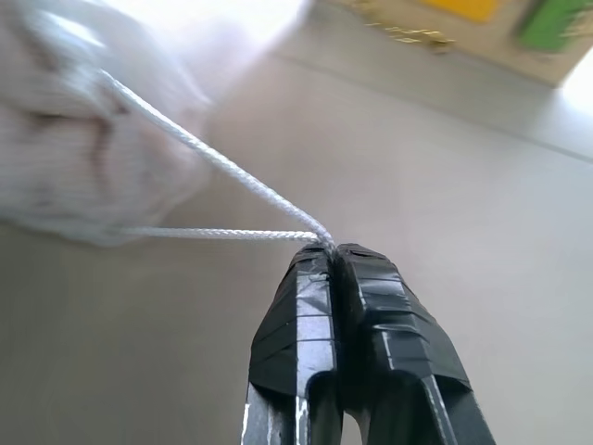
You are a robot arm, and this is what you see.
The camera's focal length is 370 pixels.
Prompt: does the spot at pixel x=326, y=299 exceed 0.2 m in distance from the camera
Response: No

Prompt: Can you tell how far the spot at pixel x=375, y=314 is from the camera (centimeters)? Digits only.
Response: 6.3

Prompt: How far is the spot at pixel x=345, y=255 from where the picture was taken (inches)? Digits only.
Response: 3.2

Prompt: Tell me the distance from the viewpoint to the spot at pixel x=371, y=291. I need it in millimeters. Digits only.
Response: 67

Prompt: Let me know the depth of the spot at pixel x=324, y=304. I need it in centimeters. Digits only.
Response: 6.6

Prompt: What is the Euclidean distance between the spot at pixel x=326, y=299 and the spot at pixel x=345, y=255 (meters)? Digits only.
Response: 0.016

